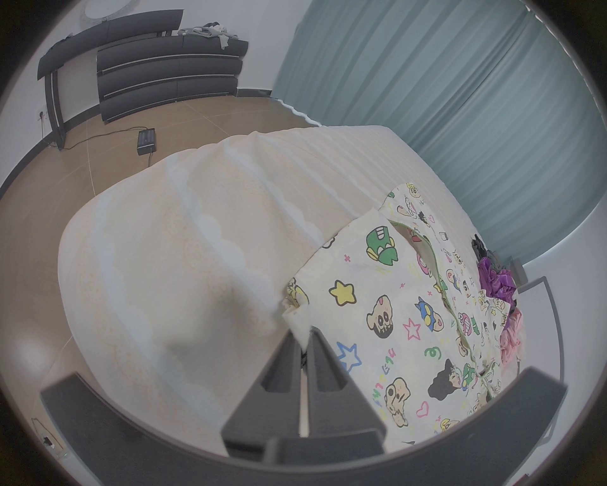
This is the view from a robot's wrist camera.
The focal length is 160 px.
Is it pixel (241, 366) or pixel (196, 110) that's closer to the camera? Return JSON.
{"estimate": "pixel (241, 366)"}
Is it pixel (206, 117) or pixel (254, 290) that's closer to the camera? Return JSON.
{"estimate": "pixel (254, 290)"}
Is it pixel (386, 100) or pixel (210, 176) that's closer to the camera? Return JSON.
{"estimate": "pixel (210, 176)"}
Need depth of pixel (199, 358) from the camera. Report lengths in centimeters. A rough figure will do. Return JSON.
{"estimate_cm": 7}
